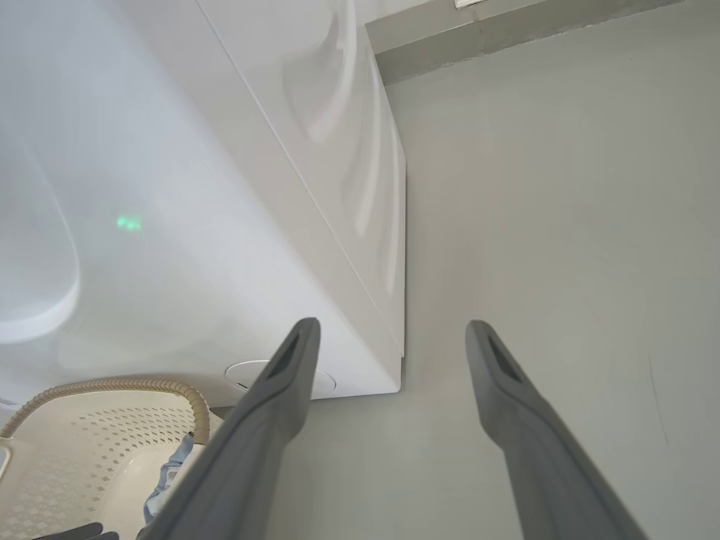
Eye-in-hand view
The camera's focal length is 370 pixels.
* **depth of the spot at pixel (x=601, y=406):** 11.6 in.
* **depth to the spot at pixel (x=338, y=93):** 12.3 in.
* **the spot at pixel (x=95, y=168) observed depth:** 6.7 in.
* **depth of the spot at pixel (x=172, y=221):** 7.5 in.
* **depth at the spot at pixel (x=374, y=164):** 15.3 in.
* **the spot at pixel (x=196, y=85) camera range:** 5.7 in.
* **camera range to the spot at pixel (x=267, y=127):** 7.6 in.
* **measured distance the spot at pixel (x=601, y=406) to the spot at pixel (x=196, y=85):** 14.2 in.
